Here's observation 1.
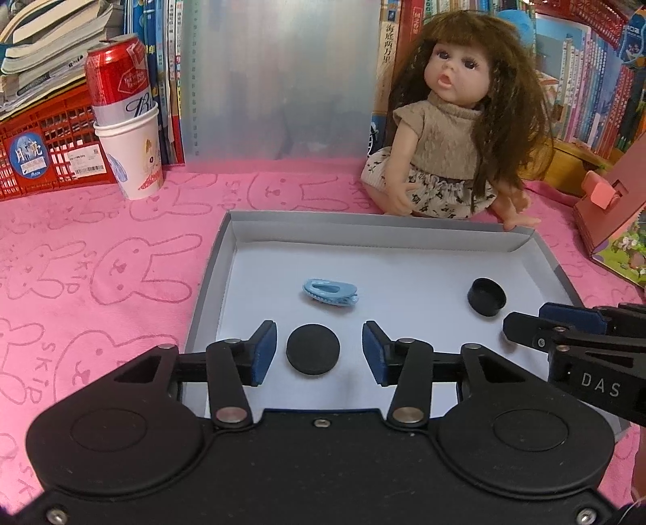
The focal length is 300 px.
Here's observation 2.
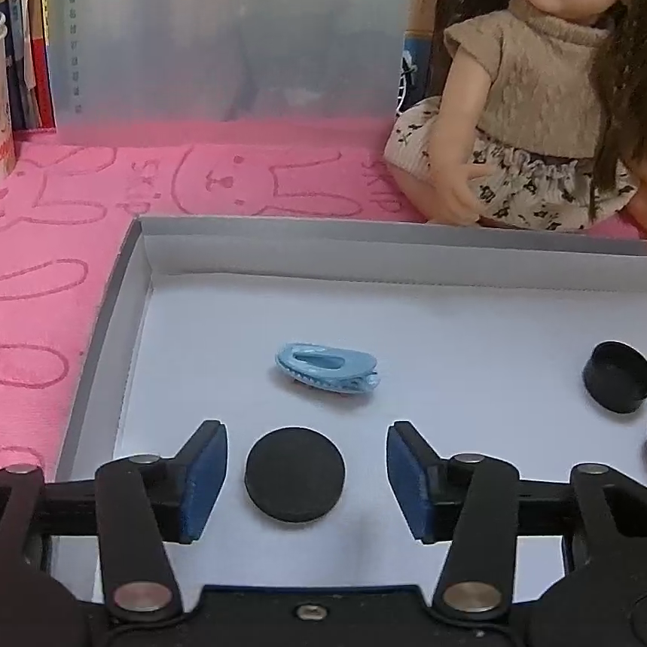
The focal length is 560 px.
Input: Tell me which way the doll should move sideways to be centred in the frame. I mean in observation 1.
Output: left
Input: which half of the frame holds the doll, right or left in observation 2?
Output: right
